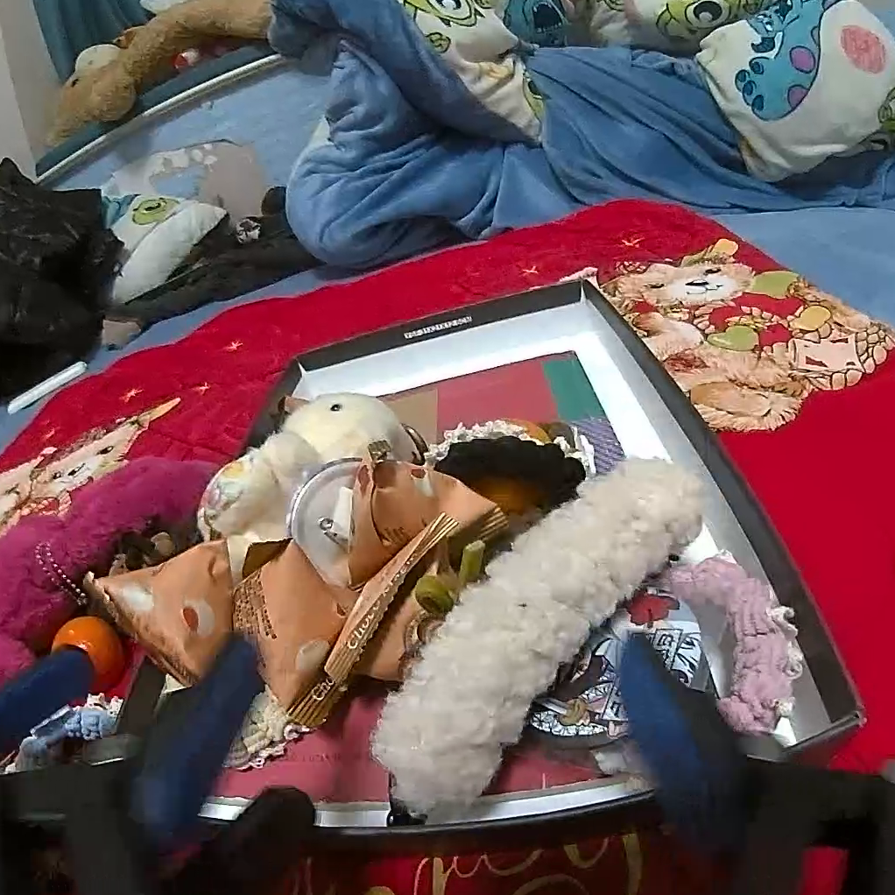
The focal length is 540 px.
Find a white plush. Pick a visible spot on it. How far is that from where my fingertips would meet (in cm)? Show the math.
Where the fingertips would meet: at (440, 640), depth ≈ 12.9 cm
White plush: at (514, 627), depth ≈ 12.1 cm
Forward = object depth - fingertip depth = 12.1 - 12.9 = -0.8 cm
Right of the fingertips ≈ 1.7 cm
Down from the fingertips ≈ -0.5 cm
Distance = √(forward² + right² + down²) = √((-0.8)² + 1.7² + (-0.5)²) = 1.9 cm
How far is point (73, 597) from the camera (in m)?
0.224
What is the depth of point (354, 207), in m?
0.676
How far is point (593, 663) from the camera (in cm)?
13.2
